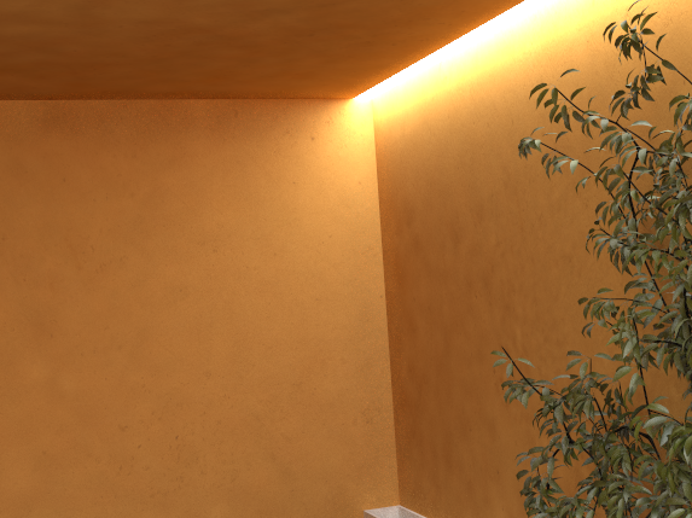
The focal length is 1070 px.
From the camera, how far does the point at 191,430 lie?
21.0 ft

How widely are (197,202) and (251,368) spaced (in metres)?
1.05

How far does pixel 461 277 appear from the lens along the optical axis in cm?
572

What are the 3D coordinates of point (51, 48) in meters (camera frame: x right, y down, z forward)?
(-1.34, -0.95, 5.01)

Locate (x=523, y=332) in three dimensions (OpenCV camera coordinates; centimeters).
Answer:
(85, 35, 509)

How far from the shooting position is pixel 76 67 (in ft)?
17.8

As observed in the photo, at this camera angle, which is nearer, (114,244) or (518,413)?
(518,413)

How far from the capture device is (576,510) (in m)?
3.76

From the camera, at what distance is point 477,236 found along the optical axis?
18.1 ft

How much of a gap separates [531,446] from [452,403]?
36.2 inches

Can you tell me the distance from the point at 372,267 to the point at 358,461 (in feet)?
4.06

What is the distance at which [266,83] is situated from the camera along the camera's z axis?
6.16 m

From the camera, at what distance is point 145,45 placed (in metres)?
5.05

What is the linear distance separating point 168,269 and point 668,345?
11.3ft

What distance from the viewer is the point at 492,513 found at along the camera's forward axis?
18.1ft

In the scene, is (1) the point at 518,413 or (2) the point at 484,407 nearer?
(1) the point at 518,413

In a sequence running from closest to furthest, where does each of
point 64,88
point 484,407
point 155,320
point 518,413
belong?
1. point 518,413
2. point 484,407
3. point 64,88
4. point 155,320

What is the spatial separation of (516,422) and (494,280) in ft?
2.34

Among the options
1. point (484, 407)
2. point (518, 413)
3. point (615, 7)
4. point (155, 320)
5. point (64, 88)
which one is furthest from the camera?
point (155, 320)

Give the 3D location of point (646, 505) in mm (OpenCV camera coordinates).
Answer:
(1074, 878, 3737)

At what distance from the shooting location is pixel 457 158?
570 cm

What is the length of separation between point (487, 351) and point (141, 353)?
2111mm

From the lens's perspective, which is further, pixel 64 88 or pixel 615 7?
pixel 64 88
